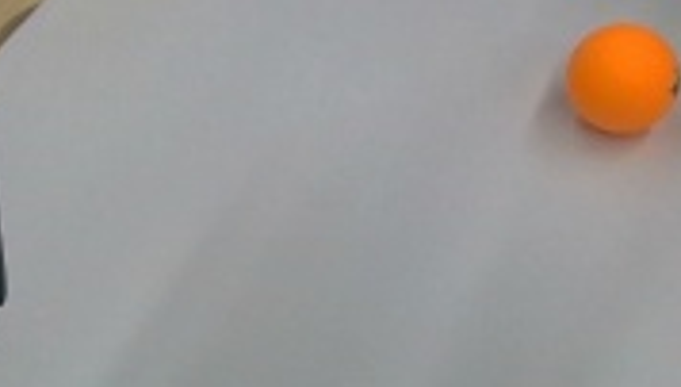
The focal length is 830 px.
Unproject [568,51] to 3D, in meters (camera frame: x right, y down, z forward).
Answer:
(0.096, -0.060, 0.346)

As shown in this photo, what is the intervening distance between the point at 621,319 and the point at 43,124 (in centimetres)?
26.0

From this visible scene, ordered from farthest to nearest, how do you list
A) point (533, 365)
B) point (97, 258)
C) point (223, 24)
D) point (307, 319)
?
point (223, 24), point (97, 258), point (307, 319), point (533, 365)

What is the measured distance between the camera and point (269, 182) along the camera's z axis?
0.337 m

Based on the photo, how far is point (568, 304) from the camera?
284 mm

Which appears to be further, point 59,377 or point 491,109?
point 491,109

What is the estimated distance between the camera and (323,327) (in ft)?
0.969

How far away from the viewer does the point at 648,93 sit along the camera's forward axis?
0.950 ft

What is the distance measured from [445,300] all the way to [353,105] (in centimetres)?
9.9

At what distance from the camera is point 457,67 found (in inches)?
13.90

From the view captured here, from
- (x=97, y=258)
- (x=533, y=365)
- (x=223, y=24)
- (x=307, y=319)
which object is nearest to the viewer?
(x=533, y=365)

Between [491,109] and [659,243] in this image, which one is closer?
[659,243]

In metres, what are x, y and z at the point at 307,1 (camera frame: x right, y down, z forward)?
(-0.016, -0.093, 0.394)

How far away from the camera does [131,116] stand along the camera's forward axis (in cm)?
37.2

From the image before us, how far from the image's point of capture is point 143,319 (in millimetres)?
311

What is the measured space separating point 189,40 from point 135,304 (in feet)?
0.456

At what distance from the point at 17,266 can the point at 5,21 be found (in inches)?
7.53

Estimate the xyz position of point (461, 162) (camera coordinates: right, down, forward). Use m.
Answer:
(0.047, -0.012, 0.324)

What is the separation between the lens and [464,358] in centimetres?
28.0

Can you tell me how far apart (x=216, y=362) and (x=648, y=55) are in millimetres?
185

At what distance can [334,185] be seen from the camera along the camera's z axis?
329mm

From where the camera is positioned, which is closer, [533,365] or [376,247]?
[533,365]
